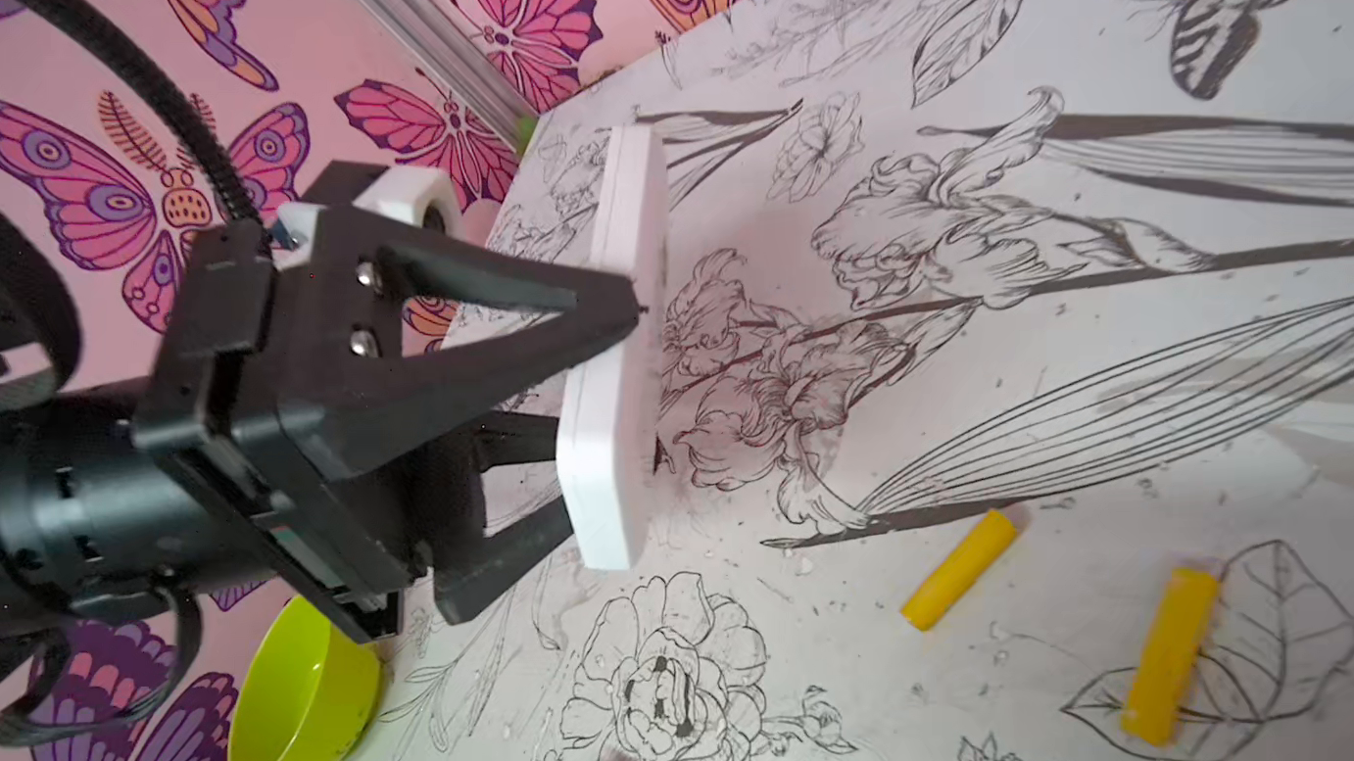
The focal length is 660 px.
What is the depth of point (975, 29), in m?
0.31
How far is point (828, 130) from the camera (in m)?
0.35
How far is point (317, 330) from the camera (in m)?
0.14
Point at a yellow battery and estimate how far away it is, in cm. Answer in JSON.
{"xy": [1183, 615], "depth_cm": 16.9}
